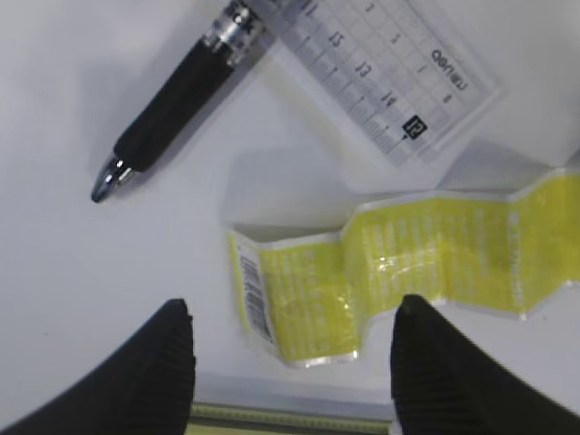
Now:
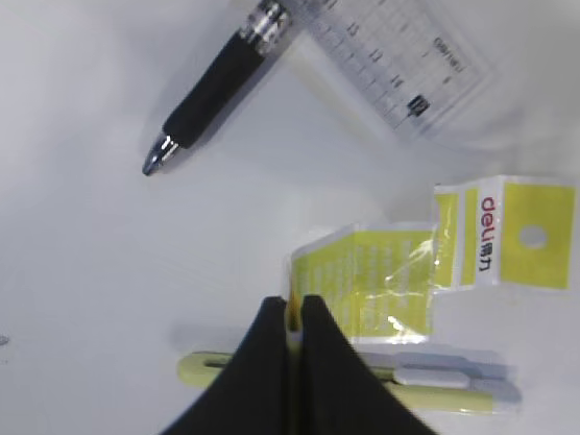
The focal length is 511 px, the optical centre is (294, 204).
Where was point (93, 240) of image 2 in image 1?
[38, 275]
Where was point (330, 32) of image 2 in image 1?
[309, 42]
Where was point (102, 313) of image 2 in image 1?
[52, 356]
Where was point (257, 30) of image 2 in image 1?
[223, 38]
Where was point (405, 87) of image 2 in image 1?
[399, 105]
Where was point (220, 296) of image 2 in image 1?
hidden
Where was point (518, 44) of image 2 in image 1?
[530, 56]
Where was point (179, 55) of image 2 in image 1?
[134, 65]
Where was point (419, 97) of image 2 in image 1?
[416, 118]
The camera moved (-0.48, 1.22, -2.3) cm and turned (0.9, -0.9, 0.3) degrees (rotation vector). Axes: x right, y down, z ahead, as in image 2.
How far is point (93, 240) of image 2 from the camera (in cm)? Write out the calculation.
In image 1: (38, 275)
Lens distortion: small
Without the rotation = (38, 275) rotated by (-0.9, 0.9, -0.3) degrees = (48, 284)
Disparity in x = 48 - 93 = -45 px
Pixels from centre = 48 - 294 = -246 px
Depth = (focal length · move right - pixels from centre · move ahead) / disparity = (511 · (-0.48) - (-246) · (-2.3)) / (-45) = (-245.28 - 565.8) / (-45) = -811.08 / (-45) = 18.0 cm
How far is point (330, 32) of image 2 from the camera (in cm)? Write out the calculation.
In image 1: (309, 42)
Lens distortion: small
Without the rotation = (309, 42) rotated by (-0.9, 0.9, -0.3) degrees = (316, 51)
Disparity in y = 51 - 32 = 19 px
Pixels from centre = 51 - 204 = -153 px
Depth = (focal length · move down - pixels from centre · move ahead) / disparity = (511 · 1.22 - (-153) · (-2.3)) / 19 = (623.42 - 351.9) / 19 = 271.52 / 19 = 14.3 cm
